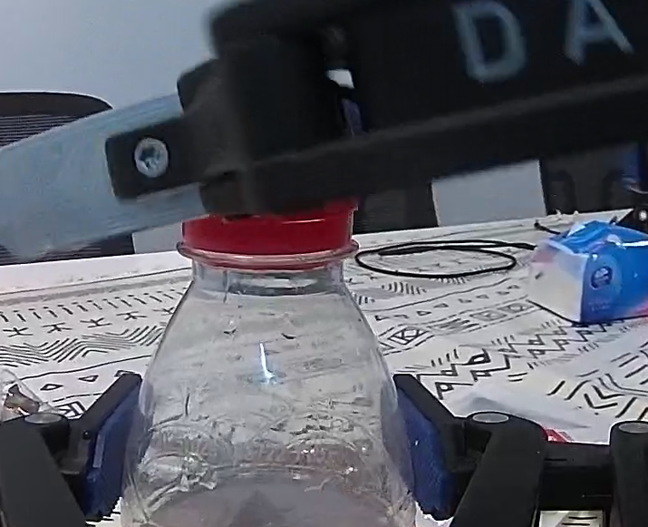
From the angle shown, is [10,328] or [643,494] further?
[10,328]

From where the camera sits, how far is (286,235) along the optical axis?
10.4cm

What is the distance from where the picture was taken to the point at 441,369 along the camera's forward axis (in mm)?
500

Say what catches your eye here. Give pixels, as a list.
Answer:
- red cap (268,235)
- clear bottle (268,414)

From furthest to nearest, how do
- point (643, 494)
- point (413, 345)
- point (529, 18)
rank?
point (413, 345)
point (643, 494)
point (529, 18)

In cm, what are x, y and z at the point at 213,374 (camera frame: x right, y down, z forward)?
(-1.7, 1.8, 10.5)

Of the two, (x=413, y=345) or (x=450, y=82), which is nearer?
(x=450, y=82)

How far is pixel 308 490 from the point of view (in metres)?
0.101

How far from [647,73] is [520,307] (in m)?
0.643

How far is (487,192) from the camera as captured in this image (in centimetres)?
212.5

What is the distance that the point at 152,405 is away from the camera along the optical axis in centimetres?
10.8

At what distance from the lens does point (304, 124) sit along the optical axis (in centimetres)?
6.1

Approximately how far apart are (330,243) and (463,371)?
1.342ft

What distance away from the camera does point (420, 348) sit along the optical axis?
1.795 ft

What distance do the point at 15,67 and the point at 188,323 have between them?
1592 mm

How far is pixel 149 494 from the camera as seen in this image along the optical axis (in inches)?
4.06

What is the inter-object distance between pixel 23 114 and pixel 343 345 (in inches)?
39.54

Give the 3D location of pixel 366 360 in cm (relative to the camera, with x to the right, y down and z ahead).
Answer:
(0.7, 1.6, 11.1)
